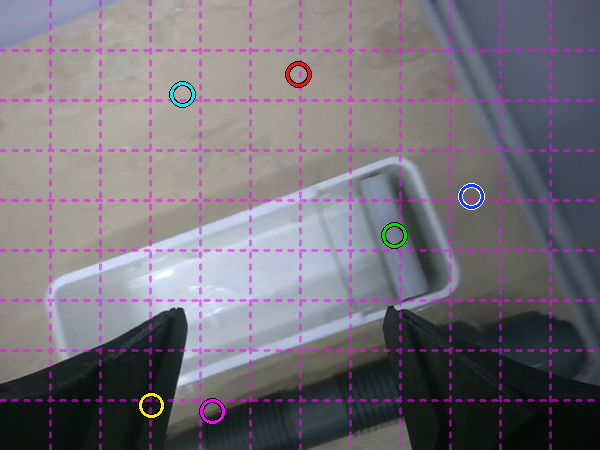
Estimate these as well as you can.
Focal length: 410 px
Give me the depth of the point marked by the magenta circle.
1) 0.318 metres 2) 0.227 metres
1)
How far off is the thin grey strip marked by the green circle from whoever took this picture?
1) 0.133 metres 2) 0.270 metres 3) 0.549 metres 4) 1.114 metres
2)
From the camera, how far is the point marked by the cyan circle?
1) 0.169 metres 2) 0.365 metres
2)
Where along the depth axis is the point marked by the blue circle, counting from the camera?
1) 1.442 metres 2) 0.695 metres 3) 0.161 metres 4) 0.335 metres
4)
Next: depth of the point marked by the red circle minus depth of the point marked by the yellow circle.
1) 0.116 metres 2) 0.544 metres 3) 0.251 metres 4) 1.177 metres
3)
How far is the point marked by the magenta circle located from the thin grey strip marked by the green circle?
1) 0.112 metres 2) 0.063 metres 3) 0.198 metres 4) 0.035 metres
3)
